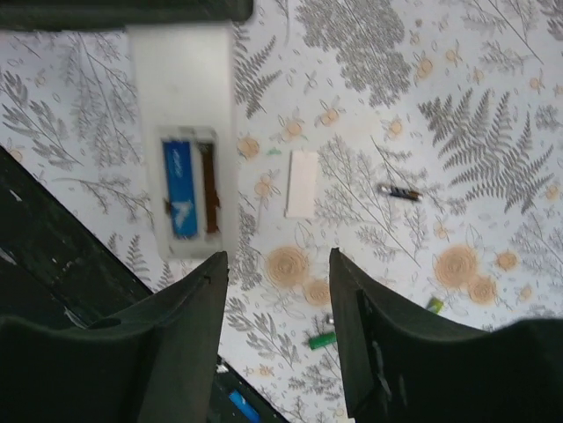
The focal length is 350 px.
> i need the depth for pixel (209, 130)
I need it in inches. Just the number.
5.2
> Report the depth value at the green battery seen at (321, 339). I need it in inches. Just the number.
13.4
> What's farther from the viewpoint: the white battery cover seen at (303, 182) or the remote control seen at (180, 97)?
white battery cover
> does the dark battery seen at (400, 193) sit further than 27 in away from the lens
No.
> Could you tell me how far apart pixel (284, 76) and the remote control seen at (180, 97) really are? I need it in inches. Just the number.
7.6
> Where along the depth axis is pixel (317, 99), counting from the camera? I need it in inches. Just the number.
12.0
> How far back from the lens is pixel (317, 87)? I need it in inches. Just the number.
11.9
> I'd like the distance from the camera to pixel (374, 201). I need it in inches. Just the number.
12.8
